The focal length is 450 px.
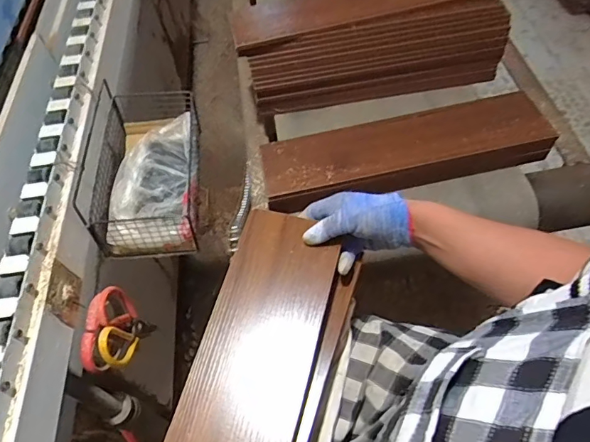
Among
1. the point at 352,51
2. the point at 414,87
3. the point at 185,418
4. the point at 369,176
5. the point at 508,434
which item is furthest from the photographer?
the point at 414,87

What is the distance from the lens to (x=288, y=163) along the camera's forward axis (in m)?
0.739

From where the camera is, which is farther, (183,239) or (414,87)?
(414,87)

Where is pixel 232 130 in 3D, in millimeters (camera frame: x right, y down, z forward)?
(-275, -400, 1972)

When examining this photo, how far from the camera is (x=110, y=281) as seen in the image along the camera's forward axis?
1.145 m

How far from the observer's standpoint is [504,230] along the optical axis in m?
0.478

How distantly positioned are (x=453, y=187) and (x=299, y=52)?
1.186ft

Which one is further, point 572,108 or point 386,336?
point 572,108

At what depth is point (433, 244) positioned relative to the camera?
1.619 ft

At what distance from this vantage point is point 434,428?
0.960ft

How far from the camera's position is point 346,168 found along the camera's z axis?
736 millimetres

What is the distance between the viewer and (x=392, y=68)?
86.0 centimetres

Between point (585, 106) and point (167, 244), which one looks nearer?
point (167, 244)

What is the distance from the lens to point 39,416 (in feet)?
1.510

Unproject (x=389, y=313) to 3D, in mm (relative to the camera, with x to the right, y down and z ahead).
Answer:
(280, 272, 1320)

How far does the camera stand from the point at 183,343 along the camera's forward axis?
1.369 m

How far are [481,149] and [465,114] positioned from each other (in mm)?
81

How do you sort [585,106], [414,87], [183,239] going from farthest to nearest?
[585,106]
[414,87]
[183,239]

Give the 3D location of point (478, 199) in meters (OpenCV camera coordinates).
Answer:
(0.304, -0.036, 0.741)

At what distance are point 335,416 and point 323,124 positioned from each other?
610 mm

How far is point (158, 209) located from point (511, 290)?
478 millimetres

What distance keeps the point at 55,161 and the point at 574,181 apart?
0.784 m

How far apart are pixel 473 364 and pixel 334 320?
0.221 meters
